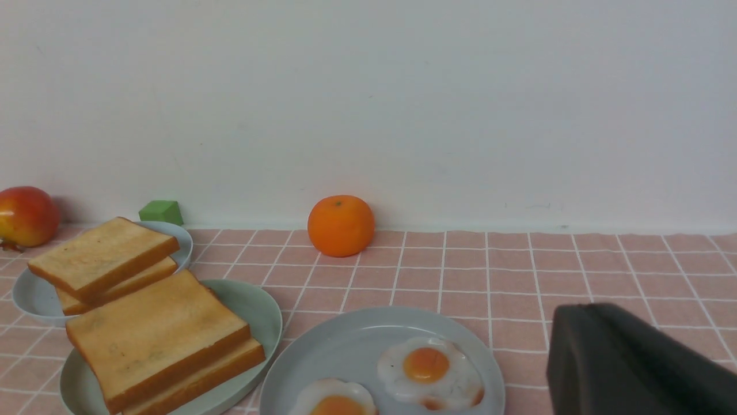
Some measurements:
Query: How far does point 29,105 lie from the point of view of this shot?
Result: 0.637 m
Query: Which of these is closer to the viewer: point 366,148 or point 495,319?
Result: point 495,319
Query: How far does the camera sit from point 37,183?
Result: 0.700 m
